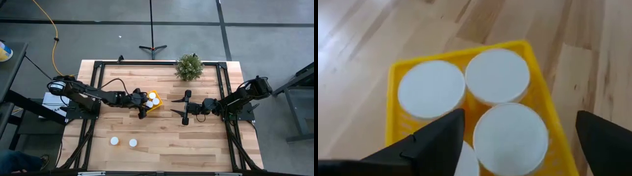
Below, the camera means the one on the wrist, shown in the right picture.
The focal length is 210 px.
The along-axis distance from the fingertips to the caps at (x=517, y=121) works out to 13 millimetres.
